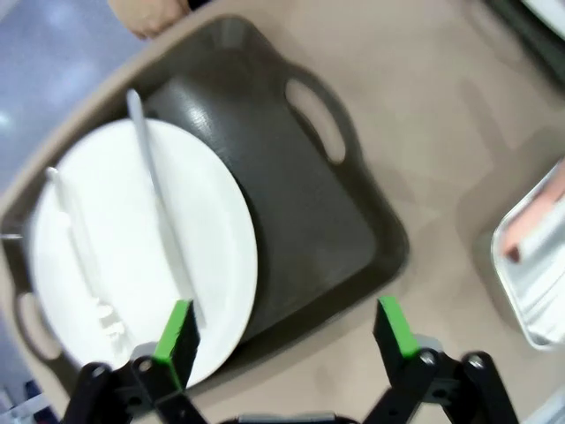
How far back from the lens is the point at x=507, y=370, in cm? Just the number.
24.1
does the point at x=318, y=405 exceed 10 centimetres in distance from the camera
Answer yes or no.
yes
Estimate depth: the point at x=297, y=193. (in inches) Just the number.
10.8
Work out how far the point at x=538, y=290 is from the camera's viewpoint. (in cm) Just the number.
24.2
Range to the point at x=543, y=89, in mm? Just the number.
255
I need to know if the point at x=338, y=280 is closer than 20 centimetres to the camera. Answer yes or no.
no
